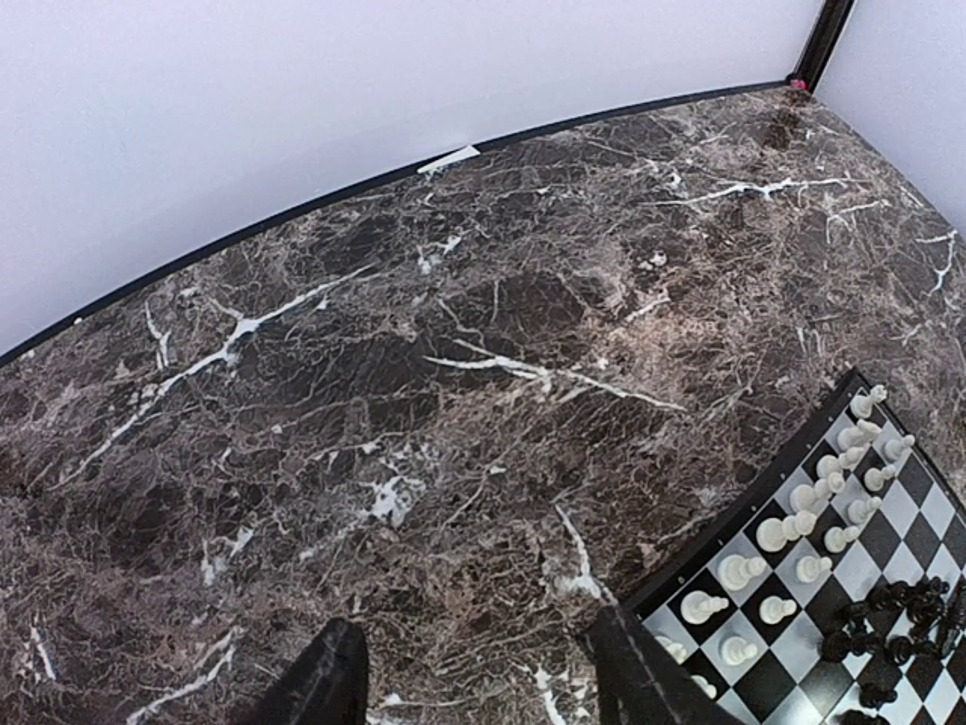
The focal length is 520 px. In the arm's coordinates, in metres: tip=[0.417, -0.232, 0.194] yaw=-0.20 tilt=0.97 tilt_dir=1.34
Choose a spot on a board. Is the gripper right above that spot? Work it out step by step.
Board: pixel (762, 695)
Where the gripper would land: (468, 644)
Offset right in the picture ≈ 0.159 m
Offset up in the picture ≈ -0.047 m
Picture right, in the arm's axes = (cos(yaw), sin(yaw)) = (cos(-0.20), sin(-0.20)) = (0.980, -0.199)
Picture up, in the arm's axes = (-sin(yaw), cos(yaw)) = (0.199, 0.980)
Move = offset right × picture right + offset up × picture up = 0.159 × (0.980, -0.199) + (-0.047) × (0.199, 0.980) = (0.146, -0.078) m
Target = tip + move = (0.417, -0.232) + (0.146, -0.078) = (0.563, -0.310) m
Length of the move = √(0.146² + (-0.078)²) = 0.166 m
Lined up (within 0.02 m)? 0.166 ≥ 0.02, so no
